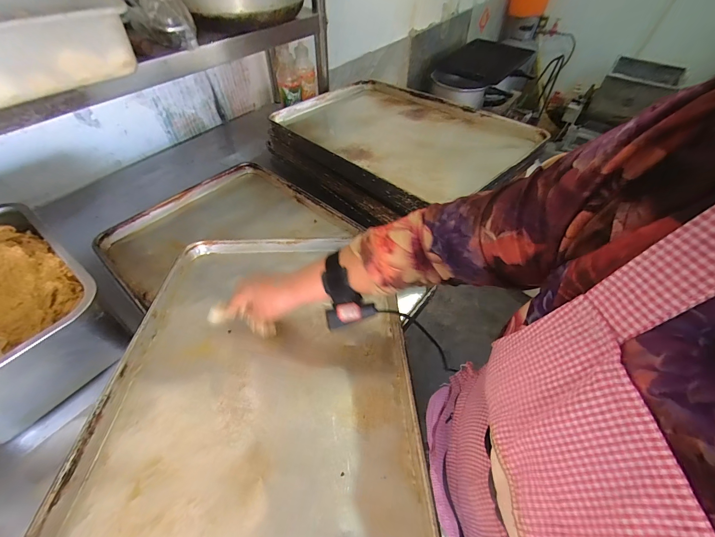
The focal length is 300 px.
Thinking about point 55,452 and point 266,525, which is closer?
point 266,525

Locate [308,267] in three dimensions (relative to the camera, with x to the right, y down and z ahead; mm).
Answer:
(-69, -1, 421)

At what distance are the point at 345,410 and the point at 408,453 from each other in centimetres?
9.4

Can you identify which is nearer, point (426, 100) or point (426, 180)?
point (426, 180)

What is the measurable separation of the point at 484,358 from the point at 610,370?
4.382ft

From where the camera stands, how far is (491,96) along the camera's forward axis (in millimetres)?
1924

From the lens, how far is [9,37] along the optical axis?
403 millimetres

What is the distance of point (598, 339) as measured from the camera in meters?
0.185

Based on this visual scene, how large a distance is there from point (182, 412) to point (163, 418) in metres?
0.023

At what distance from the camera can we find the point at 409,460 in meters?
0.368

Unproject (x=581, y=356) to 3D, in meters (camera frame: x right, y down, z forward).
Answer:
(0.145, 0.056, 0.195)

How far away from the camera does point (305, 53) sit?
884 mm

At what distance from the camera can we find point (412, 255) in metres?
0.359

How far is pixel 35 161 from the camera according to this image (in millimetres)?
738

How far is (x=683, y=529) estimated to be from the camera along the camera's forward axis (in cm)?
14.3

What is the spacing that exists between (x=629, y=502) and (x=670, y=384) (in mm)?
68

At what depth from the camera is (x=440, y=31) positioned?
2.071 m

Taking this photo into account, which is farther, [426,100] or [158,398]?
[426,100]

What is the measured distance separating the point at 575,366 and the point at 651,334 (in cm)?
4.6

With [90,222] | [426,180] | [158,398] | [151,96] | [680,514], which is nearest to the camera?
[680,514]

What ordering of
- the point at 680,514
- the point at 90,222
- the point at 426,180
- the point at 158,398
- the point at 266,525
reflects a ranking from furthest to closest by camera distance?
1. the point at 90,222
2. the point at 426,180
3. the point at 158,398
4. the point at 266,525
5. the point at 680,514

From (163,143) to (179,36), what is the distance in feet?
1.411

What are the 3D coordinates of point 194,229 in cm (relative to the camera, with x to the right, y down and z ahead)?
(-36.3, -8.6, 67.1)
